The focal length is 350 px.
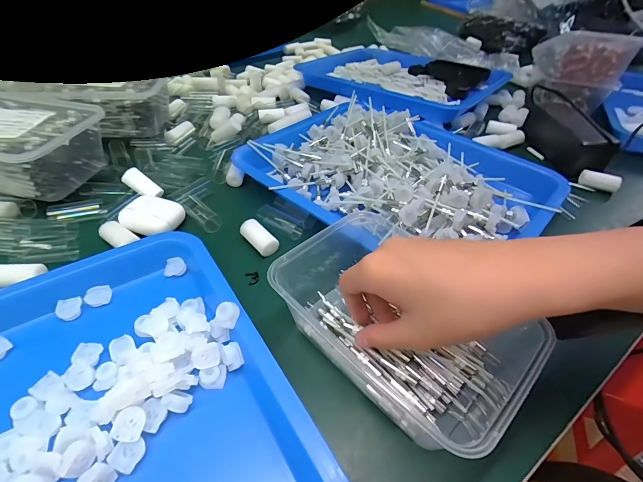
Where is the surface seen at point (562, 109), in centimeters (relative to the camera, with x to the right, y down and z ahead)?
(36.3, -19.9, 52.2)

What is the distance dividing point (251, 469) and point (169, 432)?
0.193 ft

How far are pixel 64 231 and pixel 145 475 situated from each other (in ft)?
0.864

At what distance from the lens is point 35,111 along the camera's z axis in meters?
0.374

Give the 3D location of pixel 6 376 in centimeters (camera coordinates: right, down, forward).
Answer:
(-22.7, 9.8, 25.0)

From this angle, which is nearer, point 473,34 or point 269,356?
point 269,356

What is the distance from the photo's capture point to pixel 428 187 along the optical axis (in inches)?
13.73

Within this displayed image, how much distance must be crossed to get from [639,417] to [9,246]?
0.853m

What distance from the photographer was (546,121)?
49.8 cm

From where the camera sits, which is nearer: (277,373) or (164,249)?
(277,373)

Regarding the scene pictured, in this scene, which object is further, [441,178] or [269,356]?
[441,178]

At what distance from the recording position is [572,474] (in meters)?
0.372

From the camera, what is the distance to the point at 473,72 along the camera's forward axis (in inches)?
25.05

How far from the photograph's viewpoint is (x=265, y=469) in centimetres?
21.1

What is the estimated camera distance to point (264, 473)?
0.210 metres

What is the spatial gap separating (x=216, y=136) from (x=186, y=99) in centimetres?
14.0

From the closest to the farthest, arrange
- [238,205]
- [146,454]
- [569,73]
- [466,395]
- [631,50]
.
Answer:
[146,454] → [466,395] → [238,205] → [631,50] → [569,73]

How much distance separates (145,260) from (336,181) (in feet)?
0.709

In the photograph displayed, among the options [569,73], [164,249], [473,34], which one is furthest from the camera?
[473,34]

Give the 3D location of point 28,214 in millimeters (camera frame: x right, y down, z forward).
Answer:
(-319, -28, 377)

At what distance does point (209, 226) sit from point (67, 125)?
7.19 inches

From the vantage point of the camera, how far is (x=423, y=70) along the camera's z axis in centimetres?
67.5

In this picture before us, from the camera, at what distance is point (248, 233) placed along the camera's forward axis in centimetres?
34.3
